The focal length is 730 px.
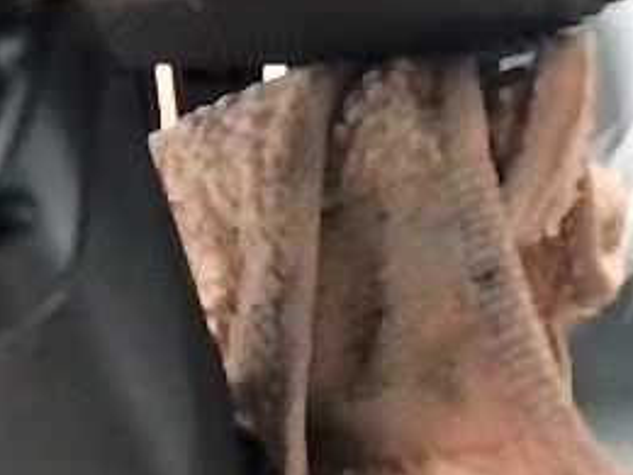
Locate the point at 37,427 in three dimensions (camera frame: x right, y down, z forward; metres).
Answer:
(-0.024, 0.016, 0.060)

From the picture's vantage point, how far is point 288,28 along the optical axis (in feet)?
0.239

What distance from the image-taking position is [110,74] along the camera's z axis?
66 mm

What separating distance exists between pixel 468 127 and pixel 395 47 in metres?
0.011

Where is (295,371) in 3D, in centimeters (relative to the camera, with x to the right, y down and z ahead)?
(-0.2, 1.4, 7.8)

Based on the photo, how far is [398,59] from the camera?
7.4 cm

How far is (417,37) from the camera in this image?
0.242 ft

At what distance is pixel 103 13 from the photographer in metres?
0.065

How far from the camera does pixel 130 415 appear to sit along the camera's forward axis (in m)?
0.065

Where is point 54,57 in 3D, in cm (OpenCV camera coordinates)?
(-2.1, -1.4, 5.7)

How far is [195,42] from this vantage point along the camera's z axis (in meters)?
0.074

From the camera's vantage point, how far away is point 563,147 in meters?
0.078

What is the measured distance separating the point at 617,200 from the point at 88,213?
64 millimetres

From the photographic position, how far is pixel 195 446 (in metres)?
0.074
